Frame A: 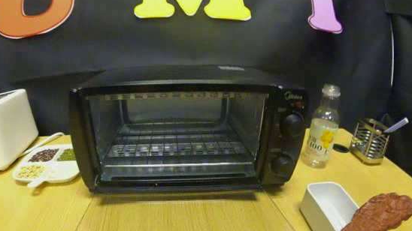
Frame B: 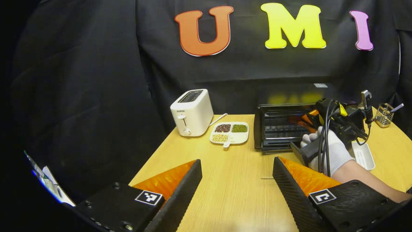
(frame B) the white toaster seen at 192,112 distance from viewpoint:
54.0 cm
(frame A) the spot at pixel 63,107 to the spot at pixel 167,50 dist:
33.6 cm
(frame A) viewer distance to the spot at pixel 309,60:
73.5 cm
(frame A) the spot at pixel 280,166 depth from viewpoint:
33.5 cm
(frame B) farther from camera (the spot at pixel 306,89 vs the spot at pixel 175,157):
the spot at pixel 175,157
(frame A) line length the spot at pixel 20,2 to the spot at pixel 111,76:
48.0 cm
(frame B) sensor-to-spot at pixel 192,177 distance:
13.1 cm
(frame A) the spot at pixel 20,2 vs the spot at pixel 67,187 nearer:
the spot at pixel 67,187
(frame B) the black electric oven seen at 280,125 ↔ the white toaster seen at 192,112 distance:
32.3 cm
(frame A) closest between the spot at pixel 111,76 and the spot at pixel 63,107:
the spot at pixel 111,76
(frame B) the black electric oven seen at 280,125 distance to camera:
49.3 cm
